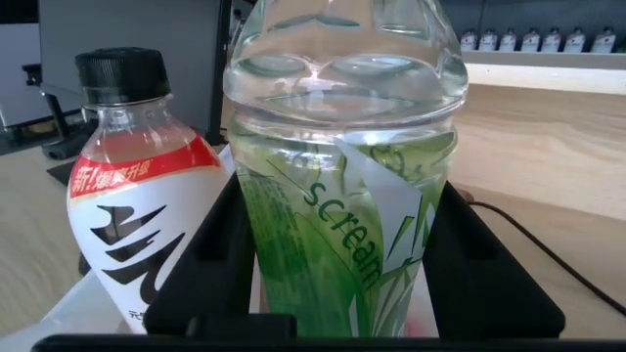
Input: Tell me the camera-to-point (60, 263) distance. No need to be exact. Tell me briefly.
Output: Roughly 31cm.
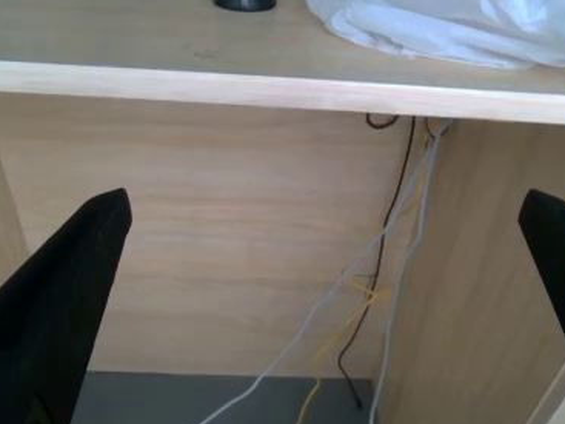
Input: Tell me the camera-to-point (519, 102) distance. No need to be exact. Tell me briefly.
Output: Roughly 32cm.
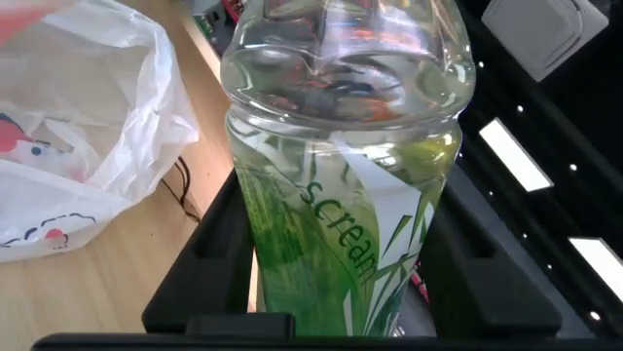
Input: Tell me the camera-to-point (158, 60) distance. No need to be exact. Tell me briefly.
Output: Roughly 27cm.
